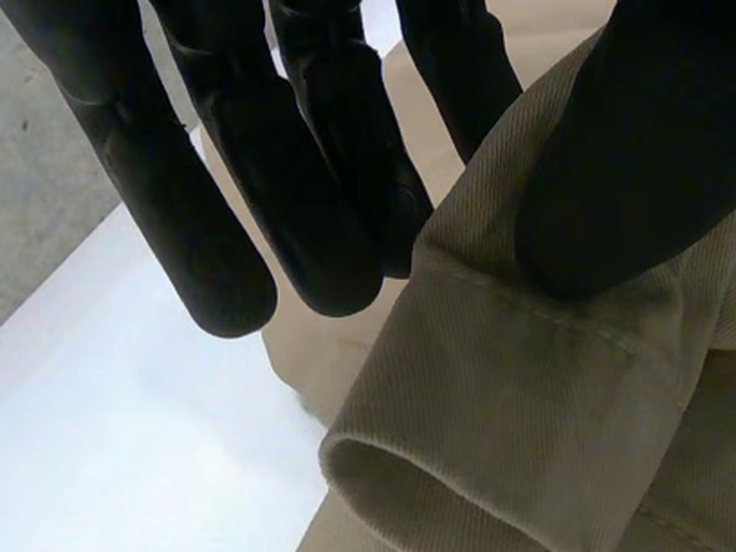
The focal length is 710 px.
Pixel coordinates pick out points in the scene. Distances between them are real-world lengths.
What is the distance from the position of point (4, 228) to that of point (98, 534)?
406 mm

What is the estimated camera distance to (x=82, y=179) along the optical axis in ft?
2.181

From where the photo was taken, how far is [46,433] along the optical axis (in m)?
0.439

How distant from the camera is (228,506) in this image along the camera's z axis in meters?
0.285

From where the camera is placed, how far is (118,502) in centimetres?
33.6

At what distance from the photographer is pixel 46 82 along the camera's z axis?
63.1 cm

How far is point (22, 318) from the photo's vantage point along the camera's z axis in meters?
0.638

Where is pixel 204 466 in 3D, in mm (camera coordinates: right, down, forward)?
(-72, 84, 314)

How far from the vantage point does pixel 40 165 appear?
0.647m

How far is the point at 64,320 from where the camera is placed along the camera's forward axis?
56.3cm

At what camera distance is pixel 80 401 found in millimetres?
442

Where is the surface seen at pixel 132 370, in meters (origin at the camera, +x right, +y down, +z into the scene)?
(-0.139, 0.056, 0.426)

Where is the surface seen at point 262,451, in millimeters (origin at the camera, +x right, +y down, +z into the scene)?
(-44, 74, 295)
